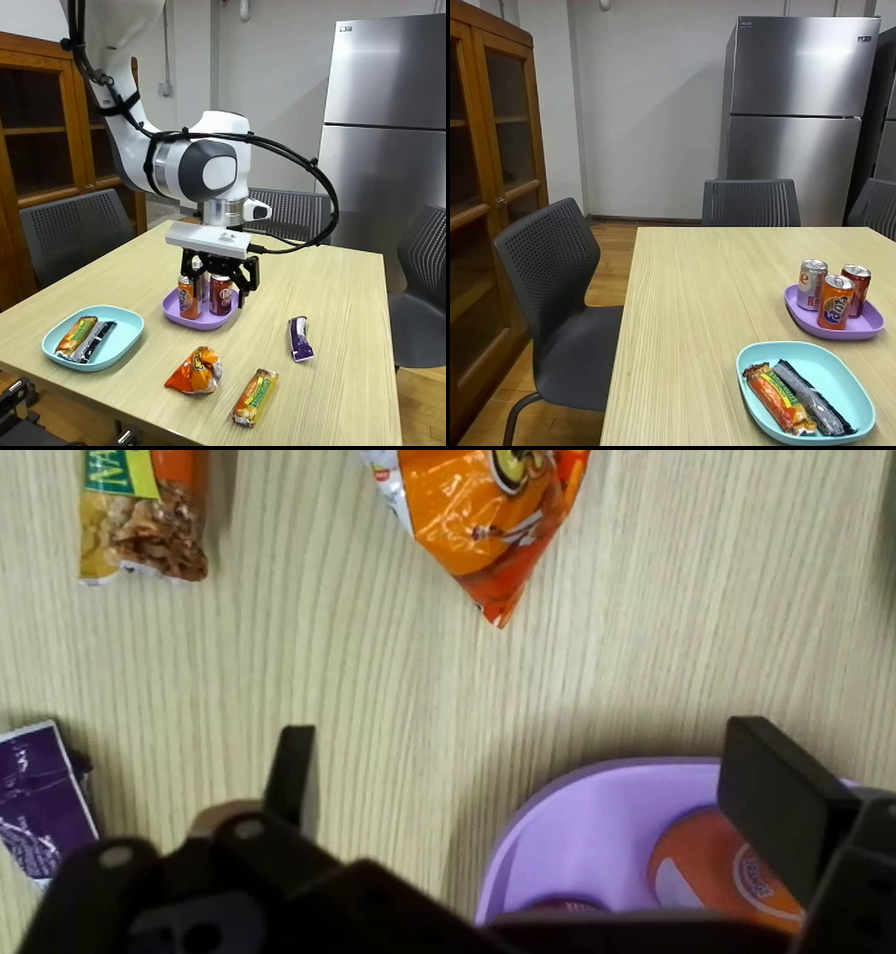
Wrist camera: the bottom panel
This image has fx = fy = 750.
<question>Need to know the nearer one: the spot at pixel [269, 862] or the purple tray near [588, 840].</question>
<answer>The spot at pixel [269, 862].</answer>
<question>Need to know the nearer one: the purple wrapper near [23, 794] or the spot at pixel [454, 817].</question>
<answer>The purple wrapper near [23, 794].</answer>
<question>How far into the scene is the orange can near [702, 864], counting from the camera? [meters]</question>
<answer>~0.314 m.</answer>
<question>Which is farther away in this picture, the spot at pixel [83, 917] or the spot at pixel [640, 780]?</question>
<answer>The spot at pixel [640, 780].</answer>
